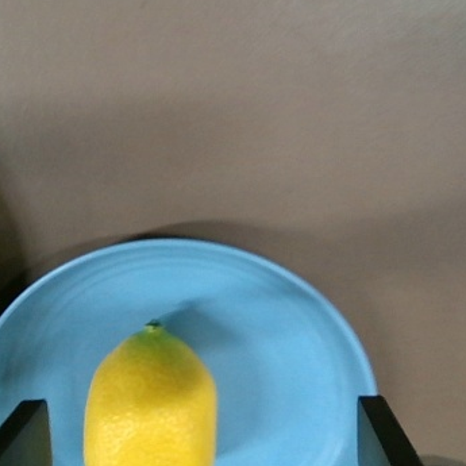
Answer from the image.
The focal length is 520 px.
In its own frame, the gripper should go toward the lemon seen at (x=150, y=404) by 25 mm left and 24 mm down.
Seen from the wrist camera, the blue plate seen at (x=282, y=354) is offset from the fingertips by 33 mm right.
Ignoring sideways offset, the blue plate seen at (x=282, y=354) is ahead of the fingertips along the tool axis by 94 mm.
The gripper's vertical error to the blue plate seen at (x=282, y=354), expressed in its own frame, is 21 mm down.
